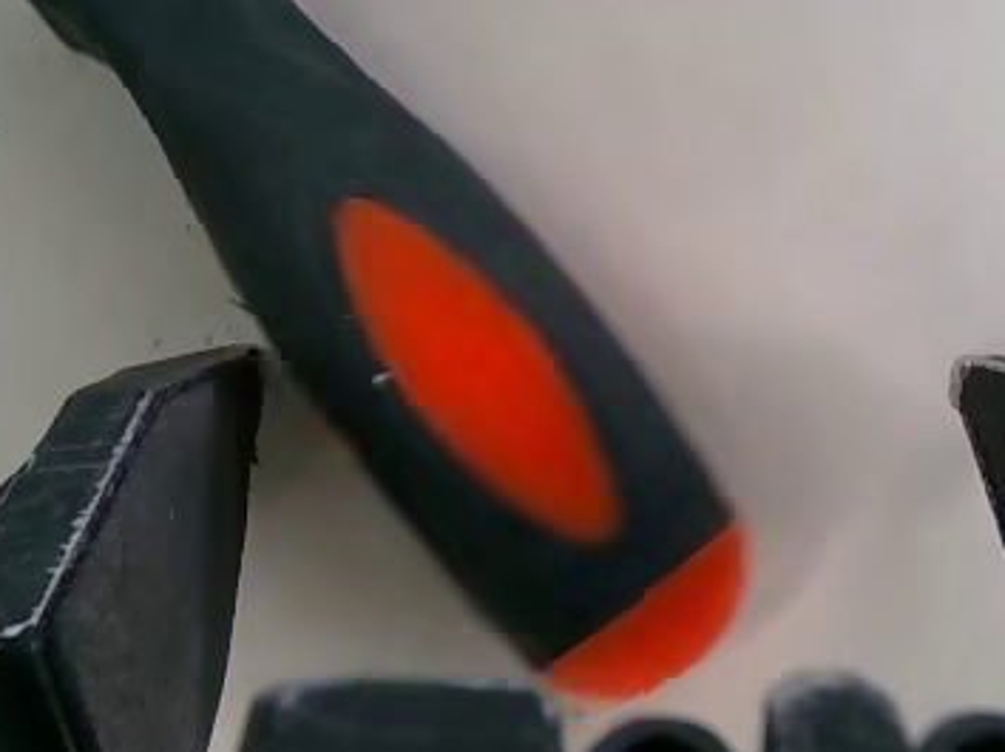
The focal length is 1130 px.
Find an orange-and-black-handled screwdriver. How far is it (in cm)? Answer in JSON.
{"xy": [418, 310], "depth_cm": 9.8}
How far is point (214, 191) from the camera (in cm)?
9.8
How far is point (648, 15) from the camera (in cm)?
11.5
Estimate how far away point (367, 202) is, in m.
0.098
